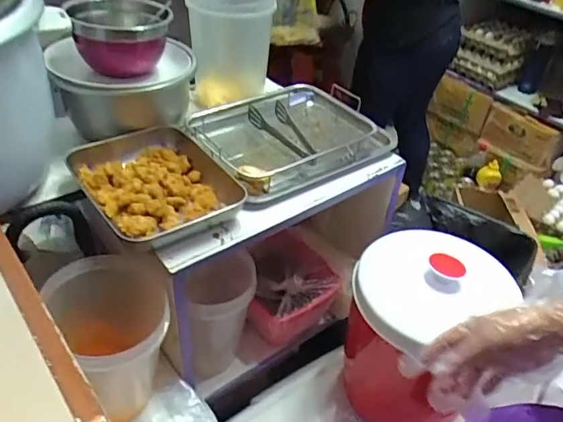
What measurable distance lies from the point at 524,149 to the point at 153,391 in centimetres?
184.5

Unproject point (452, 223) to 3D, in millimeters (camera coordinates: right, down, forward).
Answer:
(443, 32, 1287)

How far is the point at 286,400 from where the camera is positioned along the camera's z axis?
96.2cm

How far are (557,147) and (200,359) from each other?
1.716 m

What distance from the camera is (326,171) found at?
2.747ft

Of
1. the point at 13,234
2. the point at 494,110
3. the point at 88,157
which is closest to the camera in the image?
the point at 13,234

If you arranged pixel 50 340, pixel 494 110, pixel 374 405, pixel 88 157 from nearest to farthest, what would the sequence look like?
pixel 50 340
pixel 88 157
pixel 374 405
pixel 494 110

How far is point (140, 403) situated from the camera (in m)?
0.772

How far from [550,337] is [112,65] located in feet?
2.458

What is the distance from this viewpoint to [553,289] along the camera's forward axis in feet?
3.313

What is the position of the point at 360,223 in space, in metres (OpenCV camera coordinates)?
(0.170, 0.027, 1.063)

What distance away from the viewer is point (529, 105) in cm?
211.9

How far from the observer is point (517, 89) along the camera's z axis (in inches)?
83.17

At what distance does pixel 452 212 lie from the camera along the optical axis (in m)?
1.287

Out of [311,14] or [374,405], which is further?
[311,14]

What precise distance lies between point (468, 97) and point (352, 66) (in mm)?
693

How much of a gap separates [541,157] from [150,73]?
1666mm

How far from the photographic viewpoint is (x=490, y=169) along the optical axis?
2071 mm

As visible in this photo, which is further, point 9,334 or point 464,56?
point 464,56

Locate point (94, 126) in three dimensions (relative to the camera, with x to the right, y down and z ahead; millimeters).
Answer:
(-315, -142, 835)

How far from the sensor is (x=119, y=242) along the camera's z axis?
66.9 cm

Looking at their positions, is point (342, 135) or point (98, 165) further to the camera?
point (342, 135)

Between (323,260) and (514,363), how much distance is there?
1.823 feet
